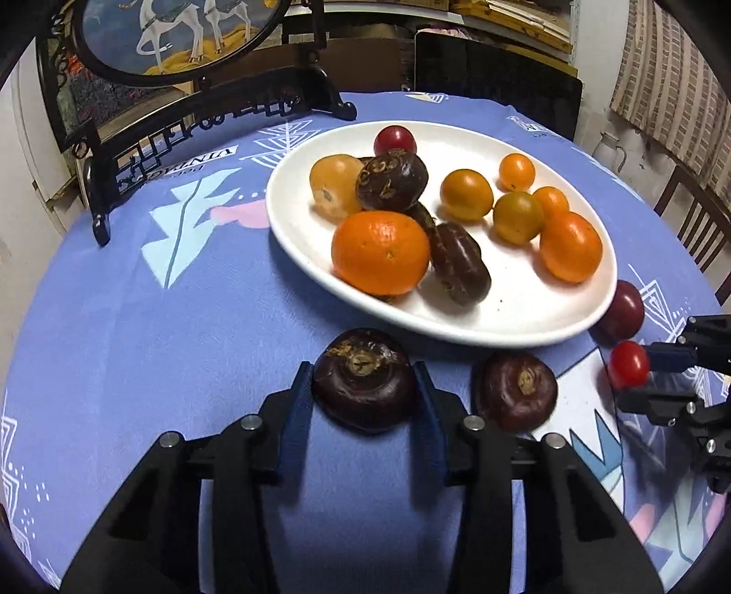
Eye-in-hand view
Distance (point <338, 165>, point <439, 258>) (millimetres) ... 86
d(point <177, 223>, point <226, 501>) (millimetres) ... 232
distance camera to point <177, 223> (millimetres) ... 201
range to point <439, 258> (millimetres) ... 118
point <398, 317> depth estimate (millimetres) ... 103
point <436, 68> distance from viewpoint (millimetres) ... 1877
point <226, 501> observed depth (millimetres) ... 47
